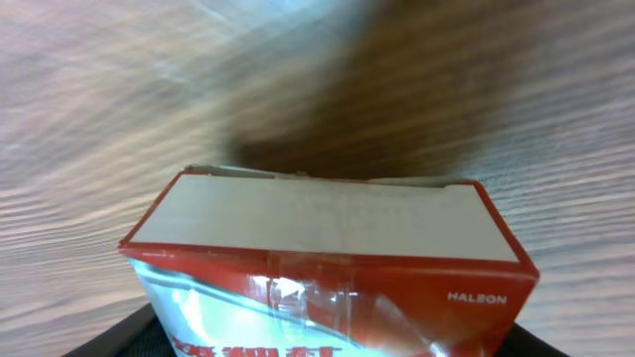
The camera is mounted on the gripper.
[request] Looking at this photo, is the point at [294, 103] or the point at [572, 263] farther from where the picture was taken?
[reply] the point at [572, 263]
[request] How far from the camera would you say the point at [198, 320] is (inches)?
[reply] about 2.4 inches
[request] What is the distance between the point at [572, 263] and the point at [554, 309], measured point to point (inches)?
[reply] about 1.1 inches
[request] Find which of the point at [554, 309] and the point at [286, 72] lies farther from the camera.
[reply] the point at [554, 309]
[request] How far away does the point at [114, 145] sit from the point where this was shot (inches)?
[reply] about 4.3 inches
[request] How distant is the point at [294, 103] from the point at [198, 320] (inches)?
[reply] about 2.3 inches
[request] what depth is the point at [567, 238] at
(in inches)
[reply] about 4.1 inches
